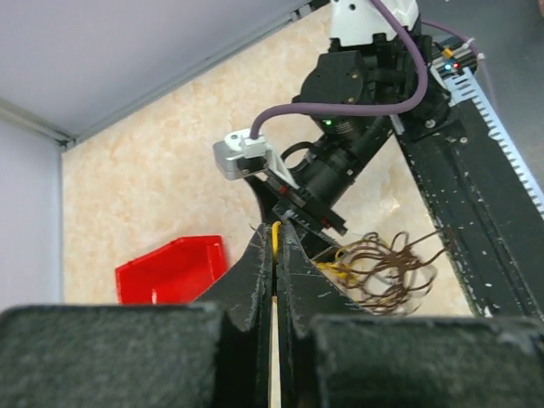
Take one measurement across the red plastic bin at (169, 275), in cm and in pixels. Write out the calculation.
Real size ≈ 18.6 cm
Opposite edges: (116, 277), (226, 266)
Apparent size = √((226 - 116)² + (277 - 266)²) = 111 px
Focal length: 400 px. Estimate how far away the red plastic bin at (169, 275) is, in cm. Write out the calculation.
Depth = focal length · real size / apparent size = 400 · 18.6 / 111 = 67.0 cm
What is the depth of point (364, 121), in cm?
36.2
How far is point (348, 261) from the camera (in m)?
0.581
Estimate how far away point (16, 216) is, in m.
0.818
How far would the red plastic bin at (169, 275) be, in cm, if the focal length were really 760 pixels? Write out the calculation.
Depth = focal length · real size / apparent size = 760 · 18.6 / 111 = 127.4 cm
